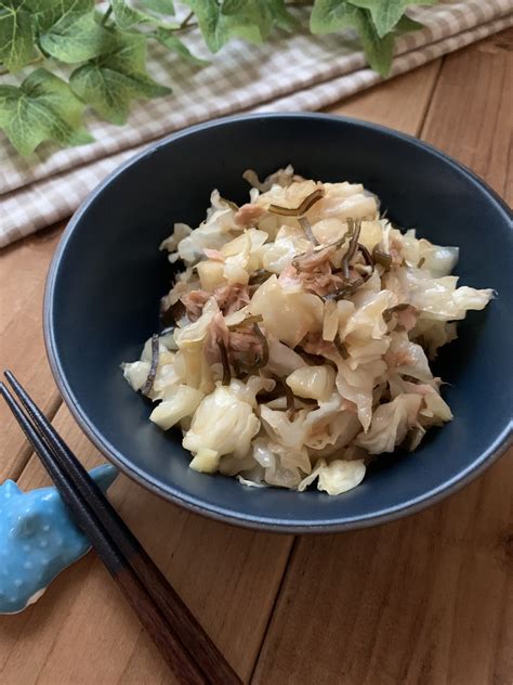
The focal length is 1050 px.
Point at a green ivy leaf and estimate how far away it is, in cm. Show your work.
Position in the image: (117, 78)
Opposite edges: (91, 105), (145, 38)
Apparent span = sqrt((145 - 91)^2 + (105 - 38)^2) = 86 px
Actual span: about 3.5 cm
Distance = focal length * actual span / apparent span = 1050 * 3.5 / 86 = 42.7 cm
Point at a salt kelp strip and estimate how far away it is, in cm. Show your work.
Position in the image: (152, 365)
Opposite edges: (146, 393), (157, 335)
Apparent span = sqrt((157 - 146)^2 + (393 - 335)^2) = 59 px
Actual span: about 1.8 cm
Distance = focal length * actual span / apparent span = 1050 * 1.8 / 59 = 32.0 cm
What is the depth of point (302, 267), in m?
0.31
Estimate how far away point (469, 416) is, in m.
0.31
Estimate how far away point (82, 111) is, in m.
0.42
